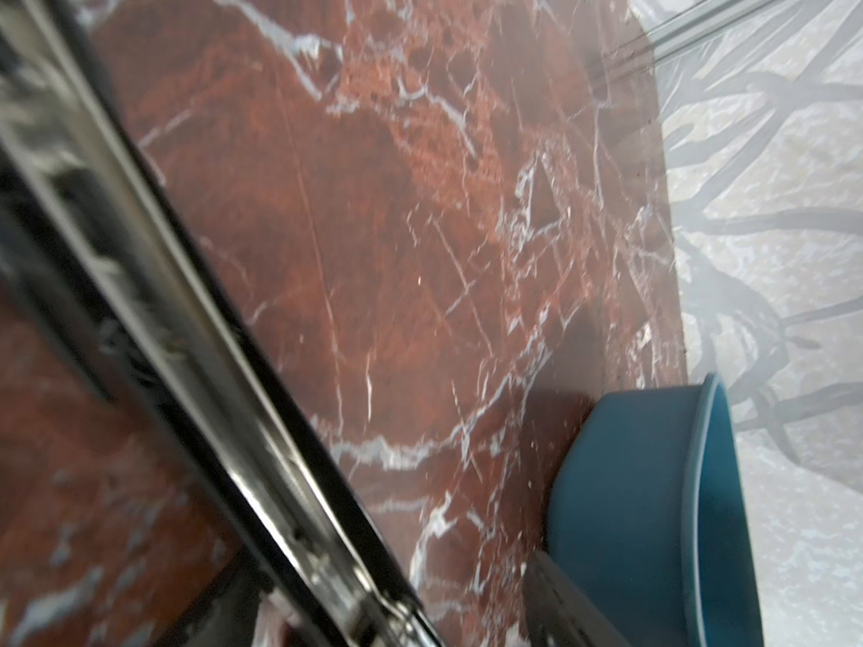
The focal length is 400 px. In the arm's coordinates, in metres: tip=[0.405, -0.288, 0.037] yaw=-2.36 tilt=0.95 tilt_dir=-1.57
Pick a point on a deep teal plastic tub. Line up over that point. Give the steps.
Deep teal plastic tub: pixel (645, 518)
Where the gripper would land: (383, 576)
Offset right in the picture ≈ 0.133 m
Offset up in the picture ≈ -0.007 m, after correcting for the viewing angle (in raw pixels, the point is above the landing spot)
Picture right, in the arm's axes = (cos(yaw), sin(yaw)) = (cos(-2.36), sin(-2.36)) = (-0.710, -0.704)
Picture up, in the arm's axes = (-sin(yaw), cos(yaw)) = (0.704, -0.710)
Move = offset right · picture right + offset up · picture up = 0.133 · (-0.710, -0.704) + (-0.007) · (0.704, -0.710) = (-0.099, -0.089) m
Target = tip + move = (0.405, -0.288) + (-0.099, -0.089) = (0.306, -0.377) m
Length of the move = √((-0.099)² + (-0.089)²) = 0.133 m
Lined up already (within 0.02 m)? 0.133 ≥ 0.02, so no
